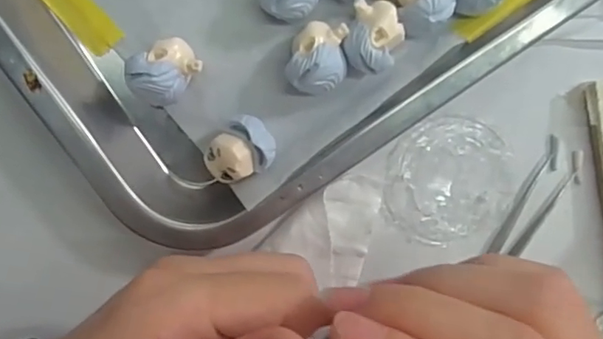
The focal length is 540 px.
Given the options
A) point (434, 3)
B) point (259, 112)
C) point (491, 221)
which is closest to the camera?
point (434, 3)

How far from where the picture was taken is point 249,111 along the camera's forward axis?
0.23 metres

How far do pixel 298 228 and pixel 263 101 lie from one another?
0.06 m

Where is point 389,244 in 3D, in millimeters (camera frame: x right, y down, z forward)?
(40, 34, 248)

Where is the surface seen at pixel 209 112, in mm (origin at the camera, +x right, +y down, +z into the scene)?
(-39, -24, 224)

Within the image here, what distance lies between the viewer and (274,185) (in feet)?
0.71

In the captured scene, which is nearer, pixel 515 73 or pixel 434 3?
pixel 434 3

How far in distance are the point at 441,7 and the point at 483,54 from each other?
26mm

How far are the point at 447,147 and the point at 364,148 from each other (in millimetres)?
48

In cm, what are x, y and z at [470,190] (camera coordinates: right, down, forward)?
(7.6, 1.0, 24.9)

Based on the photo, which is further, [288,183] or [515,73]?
[515,73]

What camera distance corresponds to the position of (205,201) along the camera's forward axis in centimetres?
22.4

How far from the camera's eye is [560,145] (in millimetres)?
250

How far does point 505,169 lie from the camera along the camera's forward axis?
0.25 metres

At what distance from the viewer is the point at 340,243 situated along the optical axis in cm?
24.3

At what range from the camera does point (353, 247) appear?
0.24m

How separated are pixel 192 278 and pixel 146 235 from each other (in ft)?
0.23

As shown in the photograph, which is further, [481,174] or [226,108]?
[481,174]

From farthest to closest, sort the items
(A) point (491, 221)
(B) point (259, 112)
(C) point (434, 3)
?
(A) point (491, 221) → (B) point (259, 112) → (C) point (434, 3)

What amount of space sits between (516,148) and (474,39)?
0.191 ft

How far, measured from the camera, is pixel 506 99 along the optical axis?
246 mm

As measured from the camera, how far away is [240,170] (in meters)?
0.21
